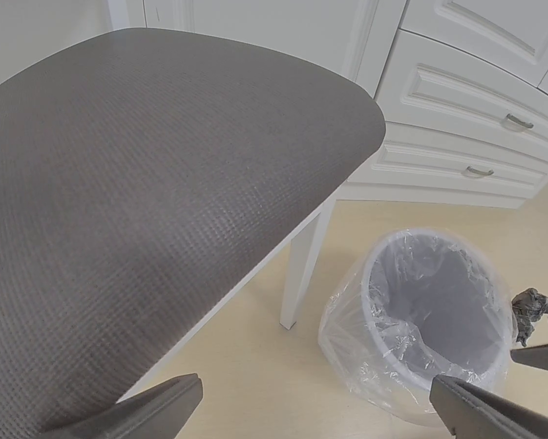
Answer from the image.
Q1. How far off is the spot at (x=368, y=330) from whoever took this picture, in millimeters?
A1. Approximately 244 millimeters.

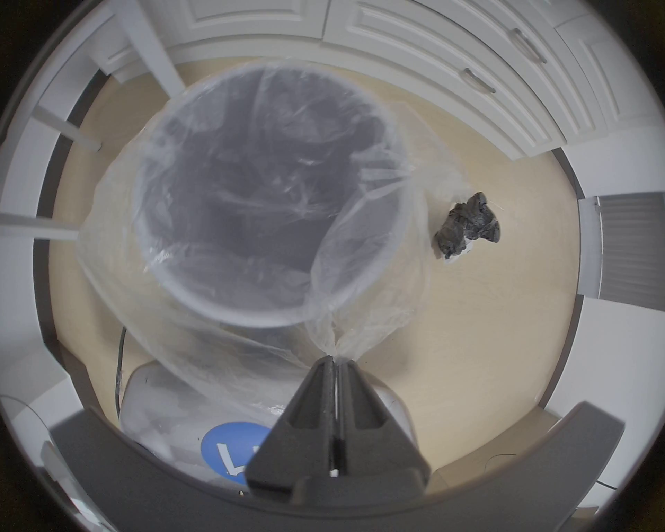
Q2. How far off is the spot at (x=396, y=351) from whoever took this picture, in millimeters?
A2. Approximately 412 millimeters.

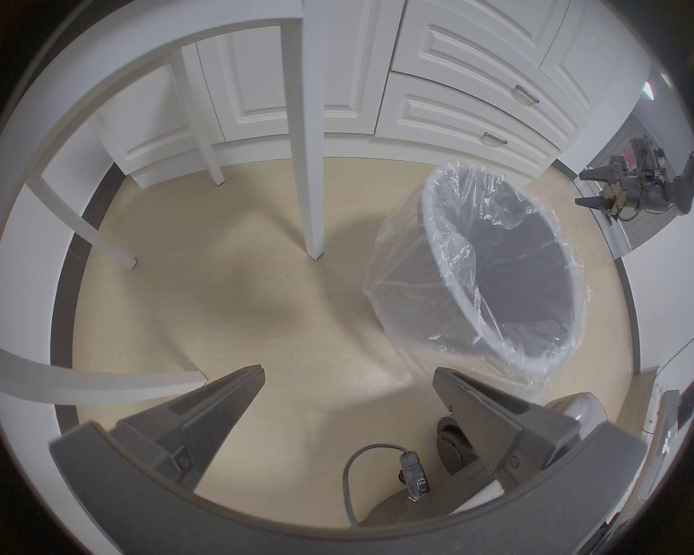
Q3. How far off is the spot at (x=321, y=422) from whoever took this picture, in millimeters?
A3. Approximately 267 millimeters.

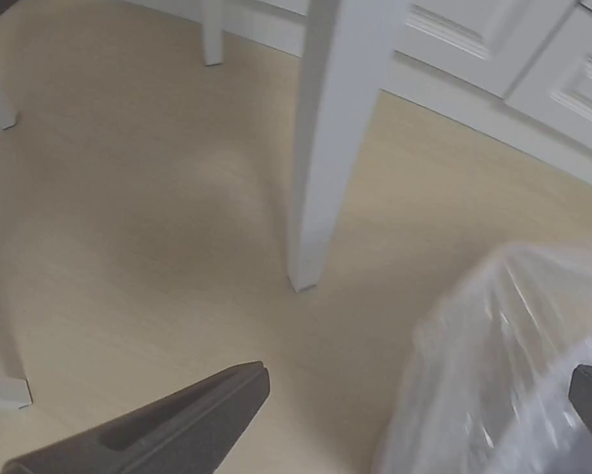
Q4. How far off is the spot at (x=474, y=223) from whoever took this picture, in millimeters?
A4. Approximately 406 millimeters.

